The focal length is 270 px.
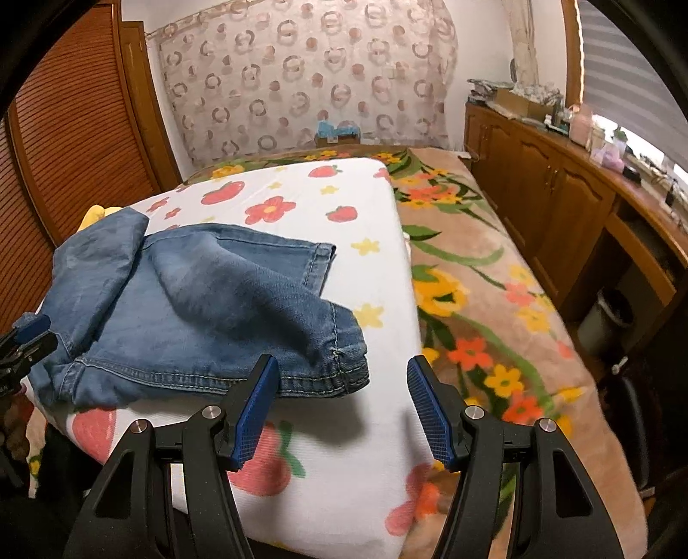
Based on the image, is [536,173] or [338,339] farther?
[536,173]

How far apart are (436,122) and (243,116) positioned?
1.422 meters

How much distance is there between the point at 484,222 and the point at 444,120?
1.439 meters

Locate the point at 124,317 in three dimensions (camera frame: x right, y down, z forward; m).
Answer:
(-0.225, 0.023, 0.215)

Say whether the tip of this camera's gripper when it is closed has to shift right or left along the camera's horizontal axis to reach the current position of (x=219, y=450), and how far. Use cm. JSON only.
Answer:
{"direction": "left", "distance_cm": 3.7}

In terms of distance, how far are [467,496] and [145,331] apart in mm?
256

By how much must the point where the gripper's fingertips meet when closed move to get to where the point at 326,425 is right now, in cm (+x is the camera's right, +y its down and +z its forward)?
(-1.0, 4.6, 2.9)

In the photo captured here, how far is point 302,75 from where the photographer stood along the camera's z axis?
141.2 centimetres

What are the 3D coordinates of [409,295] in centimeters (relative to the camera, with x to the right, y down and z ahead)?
(5.9, 0.0, 22.8)

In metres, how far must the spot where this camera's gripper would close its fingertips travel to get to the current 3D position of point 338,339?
0.018

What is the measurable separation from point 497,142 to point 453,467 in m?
1.755

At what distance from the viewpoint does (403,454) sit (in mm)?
140

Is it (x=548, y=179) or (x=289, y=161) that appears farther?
(x=289, y=161)

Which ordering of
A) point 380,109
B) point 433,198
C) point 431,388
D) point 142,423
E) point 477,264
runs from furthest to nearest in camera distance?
point 380,109 → point 433,198 → point 477,264 → point 431,388 → point 142,423

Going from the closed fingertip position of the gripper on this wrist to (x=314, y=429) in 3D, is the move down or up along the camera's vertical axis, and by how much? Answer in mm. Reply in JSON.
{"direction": "down", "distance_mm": 49}

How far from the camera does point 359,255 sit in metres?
0.269

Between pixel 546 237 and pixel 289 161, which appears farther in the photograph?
pixel 289 161

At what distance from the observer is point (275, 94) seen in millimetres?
1509

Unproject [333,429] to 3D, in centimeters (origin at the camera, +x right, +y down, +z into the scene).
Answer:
(-0.4, 8.4, 15.6)

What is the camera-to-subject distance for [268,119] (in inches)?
65.05

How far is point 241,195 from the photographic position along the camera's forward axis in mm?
400

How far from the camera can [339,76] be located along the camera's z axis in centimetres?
142.6

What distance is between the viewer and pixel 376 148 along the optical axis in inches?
48.68

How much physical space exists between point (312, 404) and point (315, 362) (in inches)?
1.85

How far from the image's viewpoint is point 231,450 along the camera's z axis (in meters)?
0.065

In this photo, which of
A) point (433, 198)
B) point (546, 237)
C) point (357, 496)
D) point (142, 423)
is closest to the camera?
point (142, 423)

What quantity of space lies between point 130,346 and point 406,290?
9.92 inches
